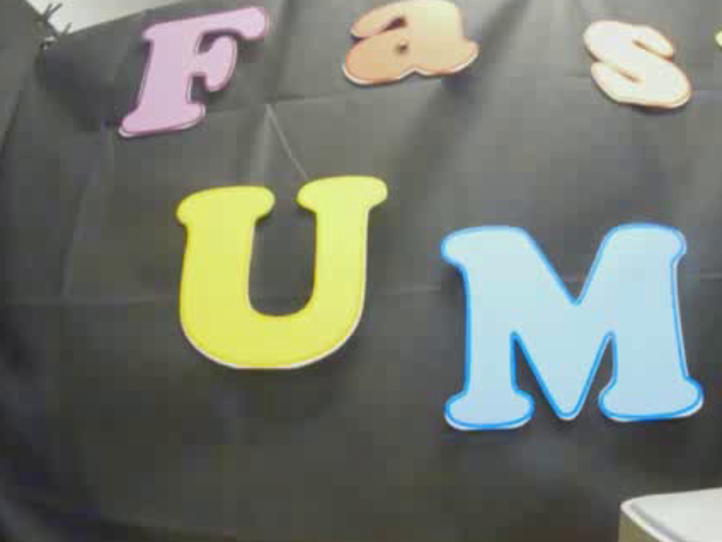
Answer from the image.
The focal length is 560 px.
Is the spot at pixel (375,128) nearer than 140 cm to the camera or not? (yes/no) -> yes
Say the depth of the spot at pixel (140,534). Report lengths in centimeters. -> Estimated at 77 cm.
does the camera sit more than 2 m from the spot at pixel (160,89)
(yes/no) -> no
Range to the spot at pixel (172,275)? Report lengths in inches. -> About 34 in from the camera.
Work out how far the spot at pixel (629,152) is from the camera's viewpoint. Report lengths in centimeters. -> I'd estimate 80 cm.
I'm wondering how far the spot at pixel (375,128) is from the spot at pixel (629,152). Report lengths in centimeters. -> I get 42 cm.
